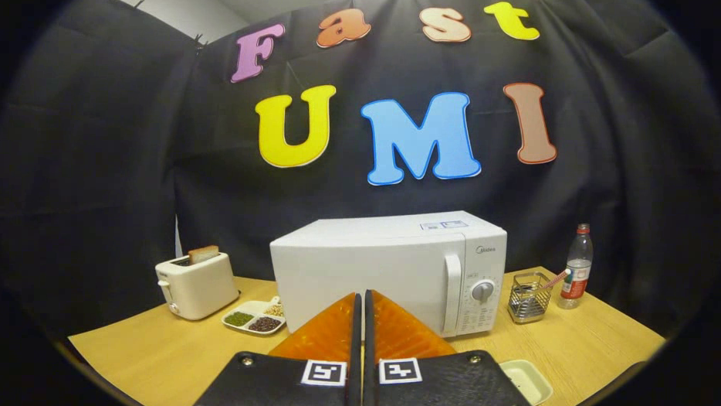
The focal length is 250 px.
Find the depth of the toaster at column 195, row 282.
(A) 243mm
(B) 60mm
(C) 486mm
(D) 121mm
(C)
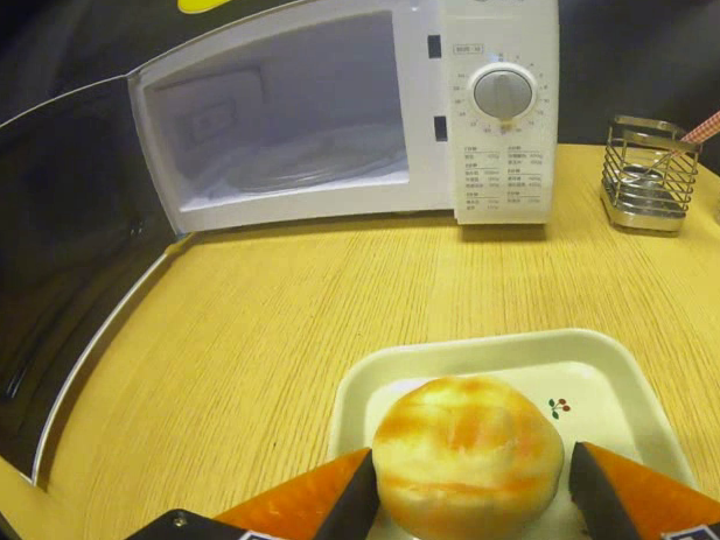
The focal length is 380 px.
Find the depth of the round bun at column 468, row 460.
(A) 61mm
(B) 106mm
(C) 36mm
(B)
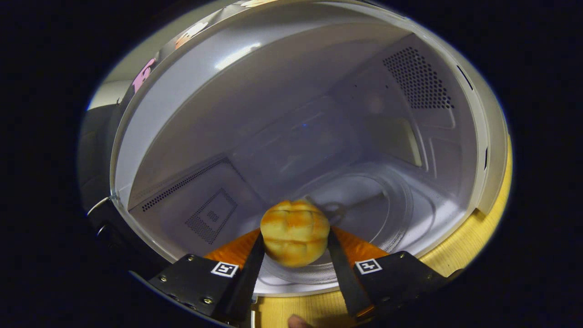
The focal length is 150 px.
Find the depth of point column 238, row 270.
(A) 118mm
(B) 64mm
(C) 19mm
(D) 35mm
(B)
